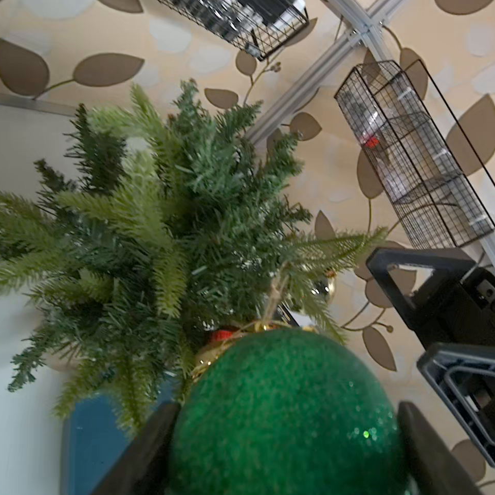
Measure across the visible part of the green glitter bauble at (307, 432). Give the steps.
Physical size ≈ 4.9 cm
Endpoints: (173, 432), (399, 432)
Apparent size = 399 − 173 = 226 px
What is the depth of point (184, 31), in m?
0.59
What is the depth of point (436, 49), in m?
0.70
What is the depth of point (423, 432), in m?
0.07
